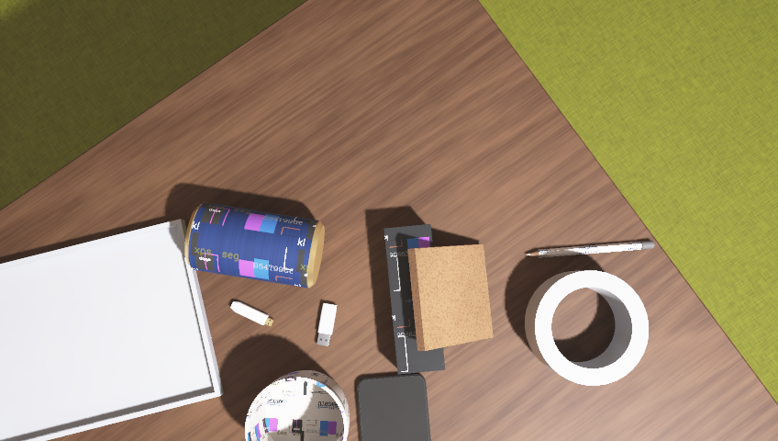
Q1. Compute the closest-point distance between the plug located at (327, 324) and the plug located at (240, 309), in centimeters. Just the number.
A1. 4.5

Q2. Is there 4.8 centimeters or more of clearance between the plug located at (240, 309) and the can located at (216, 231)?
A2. No

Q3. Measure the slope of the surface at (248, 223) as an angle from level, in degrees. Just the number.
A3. 34

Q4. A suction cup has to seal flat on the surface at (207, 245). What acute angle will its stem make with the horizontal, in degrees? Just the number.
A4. 76

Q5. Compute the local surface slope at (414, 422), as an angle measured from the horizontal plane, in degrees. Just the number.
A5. 0

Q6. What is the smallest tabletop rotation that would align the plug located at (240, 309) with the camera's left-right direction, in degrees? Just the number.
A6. 25

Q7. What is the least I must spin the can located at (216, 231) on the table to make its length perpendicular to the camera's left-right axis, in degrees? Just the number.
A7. 80

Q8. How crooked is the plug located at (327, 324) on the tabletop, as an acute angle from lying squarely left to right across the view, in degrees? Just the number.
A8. 80

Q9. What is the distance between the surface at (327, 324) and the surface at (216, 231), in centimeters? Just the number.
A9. 14.5

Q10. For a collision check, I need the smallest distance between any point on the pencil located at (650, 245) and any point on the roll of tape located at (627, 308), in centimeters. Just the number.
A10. 1.6

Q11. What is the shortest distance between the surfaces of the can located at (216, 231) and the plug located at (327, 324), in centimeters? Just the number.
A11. 2.4

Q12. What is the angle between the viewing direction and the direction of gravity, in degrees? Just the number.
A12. 5

